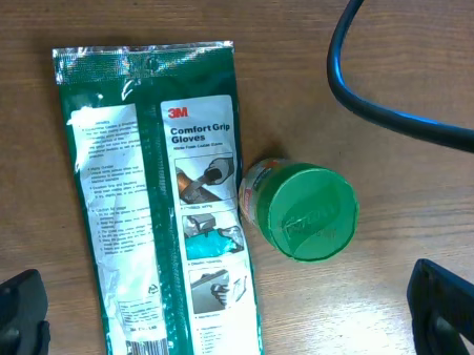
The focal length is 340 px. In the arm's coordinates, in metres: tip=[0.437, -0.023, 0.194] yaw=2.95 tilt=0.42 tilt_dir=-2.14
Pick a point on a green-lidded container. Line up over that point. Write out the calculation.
Green-lidded container: at (299, 202)
Spot straight below the gripper: (180, 191)
Error right in the picture ≈ 0.074 m
Error up in the picture ≈ 0.001 m
Picture right, in the arm's axes = (cos(yaw), sin(yaw)) = (cos(2.95), sin(2.95)) = (-0.982, 0.190)
Picture up, in the arm's axes = (-sin(yaw), cos(yaw)) = (-0.190, -0.982)
Move = error right × picture right + error up × picture up = 0.074 × (-0.982, 0.190) + 0.001 × (-0.190, -0.982) = (-0.073, 0.013) m
New position = tip + move = (0.437, -0.023) + (-0.073, 0.013) = (0.364, -0.010) m
Distance to move = √((-0.073)² + 0.013²) = 0.074 m
Lined up before moving (within 0.02 m)? 0.074 ≥ 0.02, so no
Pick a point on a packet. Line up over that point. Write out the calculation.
Packet: at (149, 96)
Spot straight below the gripper: (180, 191)
Error right in the picture ≈ -0.024 m
Error up in the picture ≈ 0.078 m
Picture right, in the arm's axes = (cos(yaw), sin(yaw)) = (cos(2.95), sin(2.95)) = (-0.982, 0.190)
Picture up, in the arm's axes = (-sin(yaw), cos(yaw)) = (-0.190, -0.982)
Move = error right × picture right + error up × picture up = -0.024 × (-0.982, 0.190) + 0.078 × (-0.190, -0.982) = (0.009, -0.081) m
New position = tip + move = (0.437, -0.023) + (0.009, -0.081) = (0.446, -0.104) m
Distance to move = √(0.009² + (-0.081)²) = 0.081 m
Lined up before moving (within 0.02 m)? 0.081 ≥ 0.02, so no
